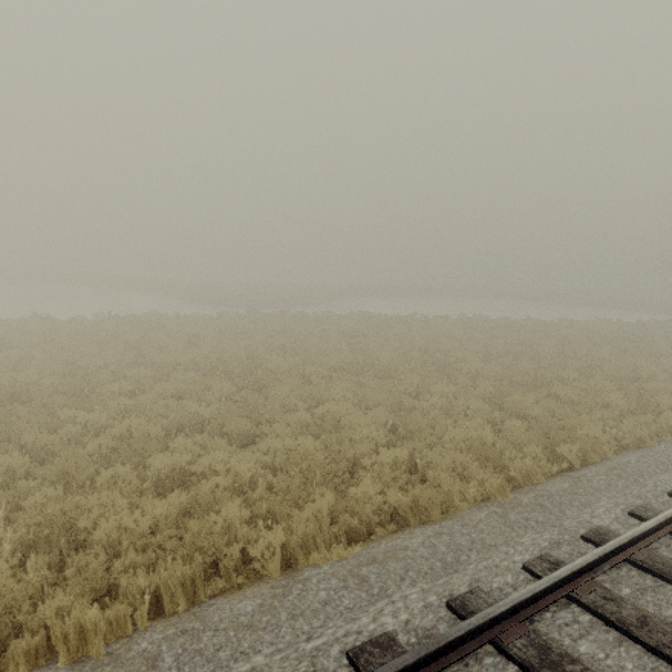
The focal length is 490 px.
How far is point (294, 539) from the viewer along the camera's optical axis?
6046 millimetres

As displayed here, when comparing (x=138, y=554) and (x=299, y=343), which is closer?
(x=138, y=554)

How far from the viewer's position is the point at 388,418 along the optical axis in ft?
37.0

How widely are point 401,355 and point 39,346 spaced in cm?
1259

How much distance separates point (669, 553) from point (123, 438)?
29.2 ft

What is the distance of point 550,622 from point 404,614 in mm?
1317

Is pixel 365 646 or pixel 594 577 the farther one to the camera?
pixel 594 577

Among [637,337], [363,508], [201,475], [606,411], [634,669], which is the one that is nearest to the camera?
[634,669]

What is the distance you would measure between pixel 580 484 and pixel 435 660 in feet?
15.3

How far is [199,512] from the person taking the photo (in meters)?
7.00

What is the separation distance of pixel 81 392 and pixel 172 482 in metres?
5.92

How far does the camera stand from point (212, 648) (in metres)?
4.36

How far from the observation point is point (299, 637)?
4.41 meters

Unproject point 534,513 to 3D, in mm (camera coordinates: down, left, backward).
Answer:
(2425, -2732, -6482)

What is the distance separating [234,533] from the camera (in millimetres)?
6495

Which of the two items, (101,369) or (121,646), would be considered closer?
(121,646)

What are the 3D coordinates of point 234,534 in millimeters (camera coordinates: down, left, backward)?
(2525, 1242, -6496)

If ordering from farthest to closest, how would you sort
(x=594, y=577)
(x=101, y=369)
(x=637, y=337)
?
1. (x=637, y=337)
2. (x=101, y=369)
3. (x=594, y=577)

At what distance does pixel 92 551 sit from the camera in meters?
5.85

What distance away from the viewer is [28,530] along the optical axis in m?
6.59

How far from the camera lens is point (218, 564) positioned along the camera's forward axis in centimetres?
644

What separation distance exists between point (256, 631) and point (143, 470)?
441cm
